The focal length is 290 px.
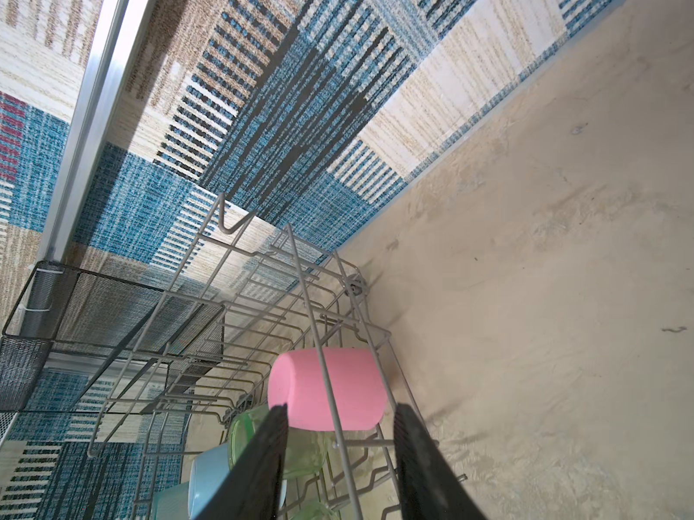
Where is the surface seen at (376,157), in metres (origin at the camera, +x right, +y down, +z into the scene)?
(0.045, -0.150, 0.455)

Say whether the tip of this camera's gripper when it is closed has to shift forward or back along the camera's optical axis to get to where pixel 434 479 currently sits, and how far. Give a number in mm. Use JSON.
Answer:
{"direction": "back", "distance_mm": 30}

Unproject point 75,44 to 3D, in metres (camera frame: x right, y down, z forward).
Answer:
(-0.283, -0.211, 0.297)

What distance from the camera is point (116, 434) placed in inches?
28.69

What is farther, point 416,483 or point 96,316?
point 96,316

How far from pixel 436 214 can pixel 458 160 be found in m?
0.076

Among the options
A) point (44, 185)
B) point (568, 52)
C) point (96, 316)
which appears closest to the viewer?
point (568, 52)

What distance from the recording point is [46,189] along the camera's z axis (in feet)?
1.333

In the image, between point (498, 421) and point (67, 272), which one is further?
point (67, 272)

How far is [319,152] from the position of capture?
0.437m

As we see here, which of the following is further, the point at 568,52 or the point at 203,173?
the point at 203,173

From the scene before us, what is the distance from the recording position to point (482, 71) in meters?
0.383

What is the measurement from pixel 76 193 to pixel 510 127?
56.0 cm

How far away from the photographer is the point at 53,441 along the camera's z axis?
0.649 metres

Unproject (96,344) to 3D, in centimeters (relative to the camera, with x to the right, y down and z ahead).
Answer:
(-59.4, 18.8, 68.2)

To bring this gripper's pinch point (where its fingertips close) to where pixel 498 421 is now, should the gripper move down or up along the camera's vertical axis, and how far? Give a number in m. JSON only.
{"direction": "down", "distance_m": 0.088}

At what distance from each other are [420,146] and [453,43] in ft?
0.420

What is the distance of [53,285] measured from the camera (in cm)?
48.9

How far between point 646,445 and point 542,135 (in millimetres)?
279

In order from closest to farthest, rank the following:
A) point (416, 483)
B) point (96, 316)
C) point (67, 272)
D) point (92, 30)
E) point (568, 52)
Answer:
point (416, 483), point (92, 30), point (568, 52), point (67, 272), point (96, 316)

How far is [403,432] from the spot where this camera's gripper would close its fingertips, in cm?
2.3

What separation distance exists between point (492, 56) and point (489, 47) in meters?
0.012

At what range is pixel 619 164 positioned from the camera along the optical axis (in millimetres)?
269

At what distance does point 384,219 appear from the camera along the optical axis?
47.8 centimetres

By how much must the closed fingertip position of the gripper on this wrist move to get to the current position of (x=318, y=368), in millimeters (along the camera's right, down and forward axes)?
(-24, 45, 180)

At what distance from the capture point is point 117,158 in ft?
1.296

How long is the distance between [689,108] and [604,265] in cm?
13.9
